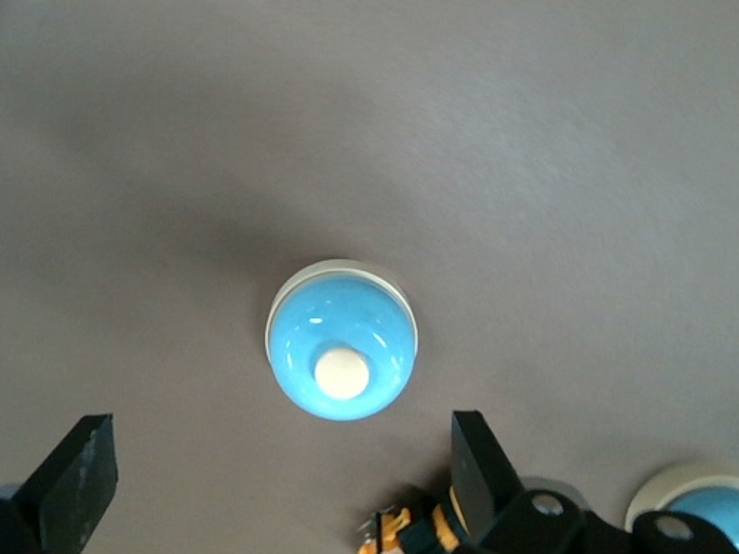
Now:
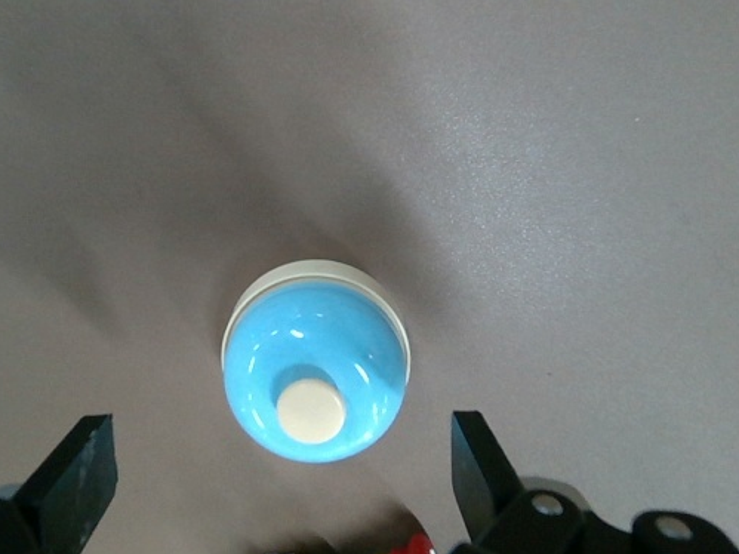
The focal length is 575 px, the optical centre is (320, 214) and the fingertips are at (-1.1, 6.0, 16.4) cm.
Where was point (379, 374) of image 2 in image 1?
[388, 332]
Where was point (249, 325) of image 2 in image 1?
[280, 326]
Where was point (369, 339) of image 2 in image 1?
[373, 309]
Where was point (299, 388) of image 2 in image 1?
[328, 359]
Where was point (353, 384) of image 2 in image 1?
[369, 344]
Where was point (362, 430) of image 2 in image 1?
[389, 376]
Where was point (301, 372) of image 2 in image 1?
[326, 347]
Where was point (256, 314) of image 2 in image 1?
[283, 317]
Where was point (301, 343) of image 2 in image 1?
[321, 326]
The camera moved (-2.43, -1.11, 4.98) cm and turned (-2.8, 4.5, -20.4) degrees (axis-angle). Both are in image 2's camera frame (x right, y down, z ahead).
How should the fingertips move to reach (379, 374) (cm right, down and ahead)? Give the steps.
Match in image 1: (388, 332)
Lens distortion: small
Without the rotation = (388, 332) rotated by (2.8, -4.5, 20.4) degrees = (303, 311)
Parallax in x = 303 - 379 = -76 px
Pixels from centre = 303 - 320 = -17 px
Depth = (focal length * move right - pixels from centre * move ahead) / parallax = (575 * (-2.43) - (-17) * 4.98) / (-76) = (-1397.25 - (-84.66)) / (-76) = -1312.59 / (-76) = 17.3 cm
Right of the camera = (x - centre x) * depth / focal length = (379 - 320) * 17.3 / 575 = 1.8 cm
Down from the camera = (y - centre y) * depth / focal length = (374 - 214) * 17.3 / 575 = 4.8 cm
Offset = (right, down, depth) - fingertips = (1.8, 4.8, 17.3) - (-1.1, 6.0, 16.4) = (2.9, -1.2, 0.9) cm
If I closed now, would that point be between the fingertips? maybe
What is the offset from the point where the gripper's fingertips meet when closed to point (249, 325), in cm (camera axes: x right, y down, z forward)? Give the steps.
Match in image 1: (280, 326)
Lens distortion: small
Without the rotation = (280, 326) rotated by (2.8, -4.5, 20.4) degrees = (204, 270)
Parallax in y = 270 - 325 = -55 px
Pixels from centre = 270 - 214 = 56 px
Depth = (focal length * move down - pixels from centre * move ahead) / parallax = (575 * (-1.11) - 56 * 4.98) / (-55) = (-638.25 - 278.88) / (-55) = -917.13 / (-55) = 16.7 cm
Right of the camera = (x - centre x) * depth / focal length = (249 - 320) * 16.7 / 575 = -2.1 cm
Down from the camera = (y - centre y) * depth / focal length = (325 - 214) * 16.7 / 575 = 3.2 cm
Offset = (right, down, depth) - fingertips = (-2.1, 3.2, 16.7) - (-1.1, 6.0, 16.4) = (-1.0, -2.8, 0.3) cm
If I closed now, would that point be between the fingertips? no
